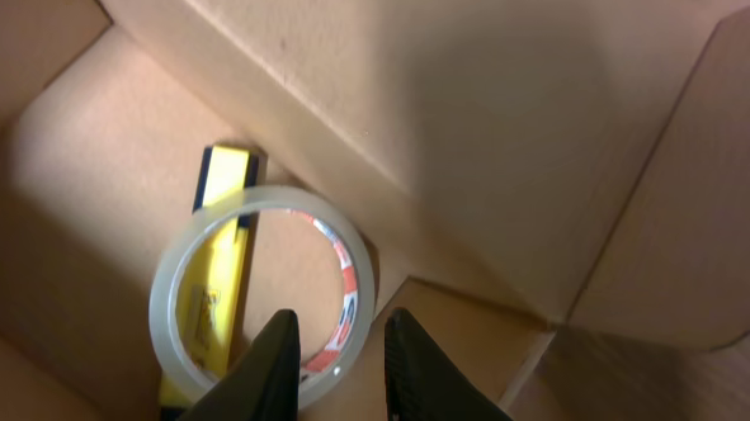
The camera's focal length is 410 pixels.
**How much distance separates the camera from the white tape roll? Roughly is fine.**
roughly 18cm

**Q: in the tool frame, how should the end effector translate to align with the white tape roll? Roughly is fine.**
left: 1cm, down: 7cm

